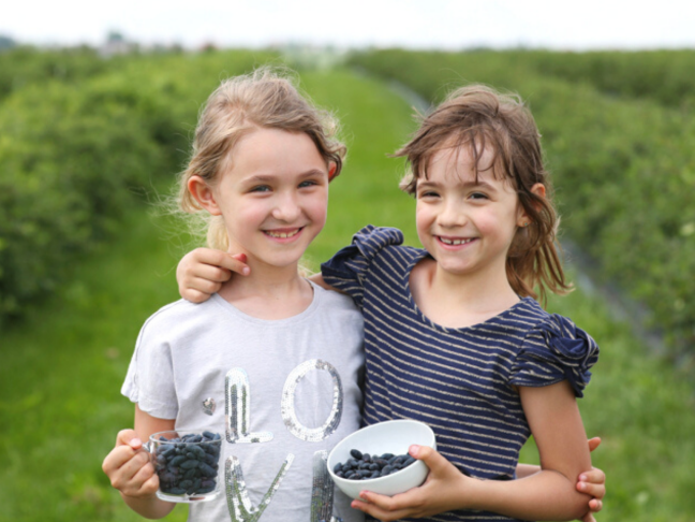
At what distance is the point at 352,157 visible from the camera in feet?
48.3

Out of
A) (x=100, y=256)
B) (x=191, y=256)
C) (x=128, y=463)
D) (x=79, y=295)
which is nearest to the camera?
(x=128, y=463)

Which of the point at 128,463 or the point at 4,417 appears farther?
the point at 4,417

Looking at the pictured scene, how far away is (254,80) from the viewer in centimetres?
197

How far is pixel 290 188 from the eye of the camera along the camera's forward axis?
1822mm

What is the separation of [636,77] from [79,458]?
23487mm

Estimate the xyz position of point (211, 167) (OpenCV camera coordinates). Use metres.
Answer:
(-0.29, -0.20, 1.87)

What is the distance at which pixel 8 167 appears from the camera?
6503mm

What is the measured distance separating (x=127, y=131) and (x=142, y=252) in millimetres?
1875

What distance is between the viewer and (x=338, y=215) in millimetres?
9599

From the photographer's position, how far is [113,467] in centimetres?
163

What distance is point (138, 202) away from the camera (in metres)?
10.2

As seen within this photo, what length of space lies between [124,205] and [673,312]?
596cm

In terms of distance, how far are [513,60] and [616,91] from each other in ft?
11.1

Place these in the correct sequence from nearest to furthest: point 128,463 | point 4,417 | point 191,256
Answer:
point 128,463 < point 191,256 < point 4,417

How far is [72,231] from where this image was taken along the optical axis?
23.5ft

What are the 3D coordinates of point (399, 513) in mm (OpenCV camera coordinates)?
(92, 453, 1618)

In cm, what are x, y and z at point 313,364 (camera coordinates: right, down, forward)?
(-7, 21, 185)

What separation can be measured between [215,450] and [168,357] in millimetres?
264

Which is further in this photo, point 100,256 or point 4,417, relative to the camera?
point 100,256

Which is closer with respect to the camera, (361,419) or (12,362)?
(361,419)

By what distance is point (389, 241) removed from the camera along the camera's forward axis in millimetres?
2111

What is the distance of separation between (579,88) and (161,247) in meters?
6.86
